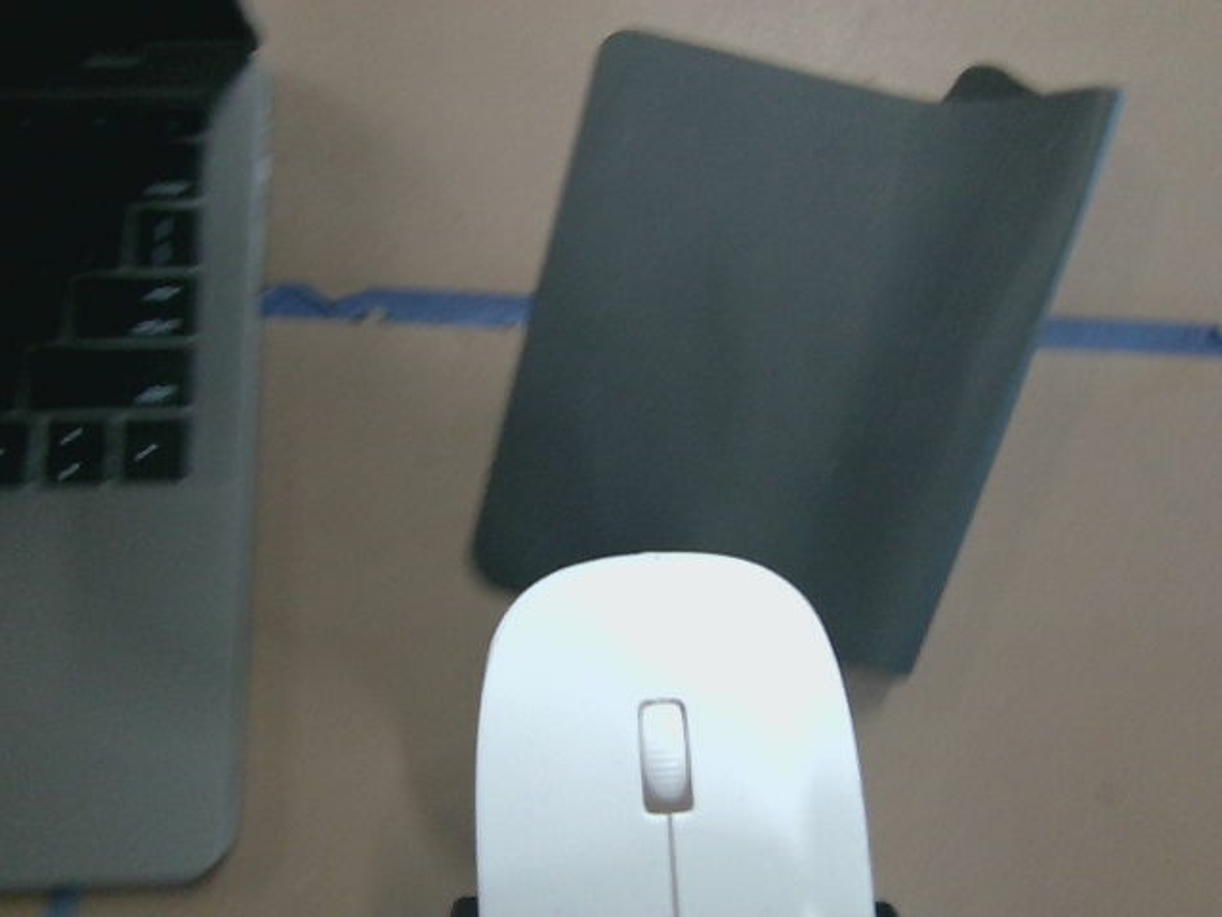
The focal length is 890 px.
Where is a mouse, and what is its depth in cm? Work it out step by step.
Pixel: (669, 772)
Endpoints: (478, 734), (852, 734)
Size in pixels = 852 − 478 = 374 px
Real size ≈ 5.7 cm
Depth = focal length × real size ÷ size in pixels = 890 × 5.7 ÷ 374 = 13.6 cm
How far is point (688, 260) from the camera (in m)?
0.25
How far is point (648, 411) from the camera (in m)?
0.24
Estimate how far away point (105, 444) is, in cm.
23.0
